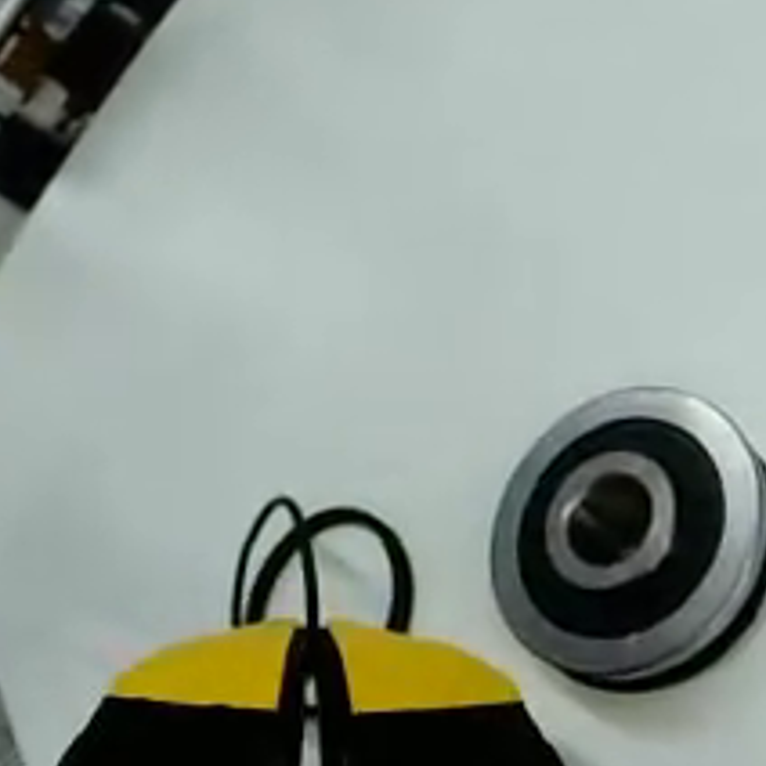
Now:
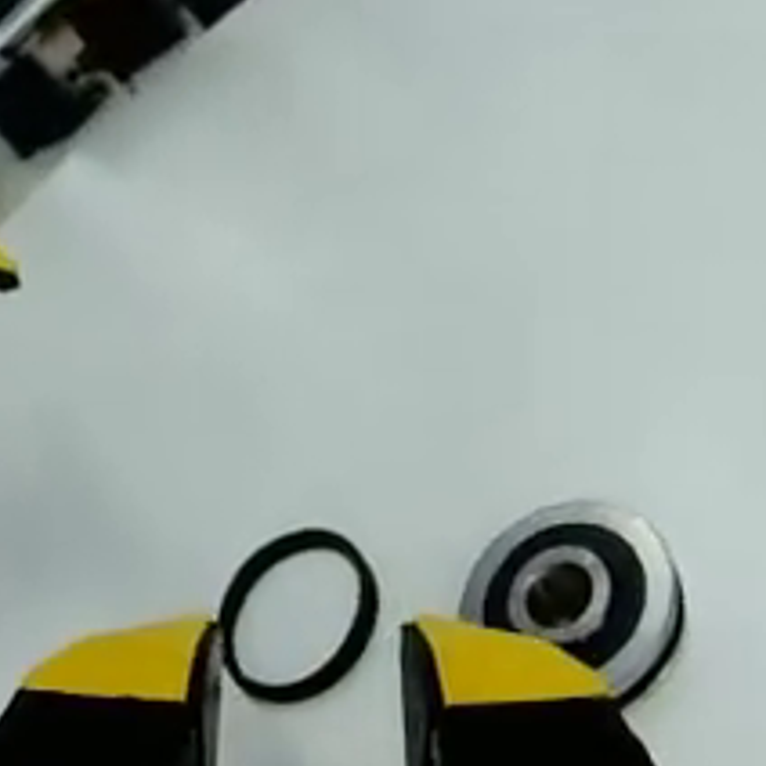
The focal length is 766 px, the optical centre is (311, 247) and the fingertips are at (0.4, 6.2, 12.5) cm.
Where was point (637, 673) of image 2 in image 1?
[735, 599]
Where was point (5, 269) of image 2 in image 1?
out of view
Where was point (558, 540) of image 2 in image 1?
[596, 448]
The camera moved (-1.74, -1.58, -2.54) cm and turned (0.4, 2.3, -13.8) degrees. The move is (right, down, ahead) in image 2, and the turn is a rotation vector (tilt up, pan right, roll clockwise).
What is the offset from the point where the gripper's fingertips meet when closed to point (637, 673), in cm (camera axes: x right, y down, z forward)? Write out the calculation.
Match in image 1: (735, 599)
Lens distortion: too large to triangulate
Estimated depth ≈ 10.9 cm
Right of the camera ≈ 5.6 cm
Down from the camera ≈ 7.4 cm
From the fingertips = (right, down, depth) - fingertips = (5.6, 7.4, 10.9) - (0.4, 6.2, 12.5) = (5.2, 1.2, -1.6) cm
Would closing now pinch that exact spot? no
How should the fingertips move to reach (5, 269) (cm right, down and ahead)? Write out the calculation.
Match in image 1: out of view, so can't triangulate
Estimated depth ≈ 20.3 cm
Right of the camera ≈ -8.6 cm
Down from the camera ≈ 0.6 cm
From the fingertips = (right, down, depth) - fingertips = (-8.6, 0.6, 20.3) - (0.4, 6.2, 12.5) = (-9.0, -5.6, 7.8) cm
Would closing now pinch that exact spot? no
